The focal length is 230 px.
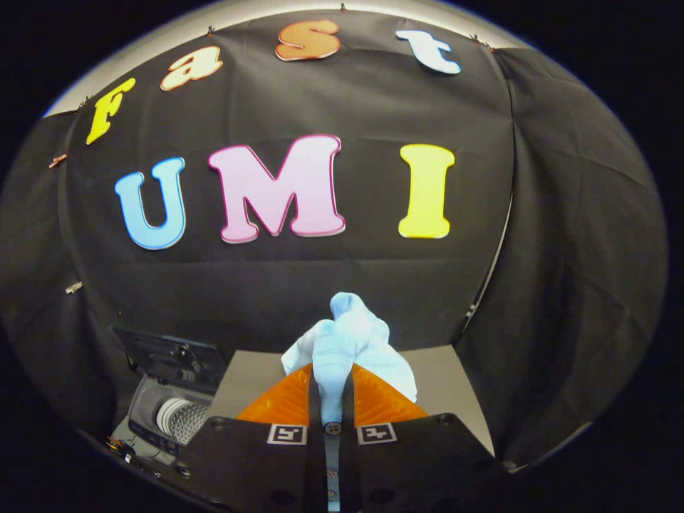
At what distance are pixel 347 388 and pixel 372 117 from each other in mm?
636

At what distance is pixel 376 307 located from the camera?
0.715 m

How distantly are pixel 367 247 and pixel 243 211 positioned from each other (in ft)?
1.173

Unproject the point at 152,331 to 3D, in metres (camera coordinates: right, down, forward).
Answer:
(-0.831, 0.367, 0.716)

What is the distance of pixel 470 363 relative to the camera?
76.2cm

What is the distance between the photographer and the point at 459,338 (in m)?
0.822

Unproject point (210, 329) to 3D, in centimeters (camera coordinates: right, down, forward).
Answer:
(-48.3, 30.4, 72.2)

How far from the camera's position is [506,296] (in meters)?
0.633

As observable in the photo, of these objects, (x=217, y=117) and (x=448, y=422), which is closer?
(x=448, y=422)

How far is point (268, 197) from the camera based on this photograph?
22.51 inches

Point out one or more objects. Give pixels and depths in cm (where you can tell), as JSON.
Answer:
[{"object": "grey table", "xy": [442, 377], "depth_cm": 28.8}, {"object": "bunched pale blue cloth", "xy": [345, 342]}, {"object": "small toy washing machine", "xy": [171, 413]}]

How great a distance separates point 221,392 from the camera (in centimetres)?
25.5

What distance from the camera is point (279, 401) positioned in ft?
0.289

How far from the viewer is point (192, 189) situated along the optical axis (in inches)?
21.23

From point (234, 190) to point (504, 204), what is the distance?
81.1cm

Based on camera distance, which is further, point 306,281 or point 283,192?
point 306,281

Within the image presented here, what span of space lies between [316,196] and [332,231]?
0.116 meters

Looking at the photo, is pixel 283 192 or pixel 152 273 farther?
pixel 152 273
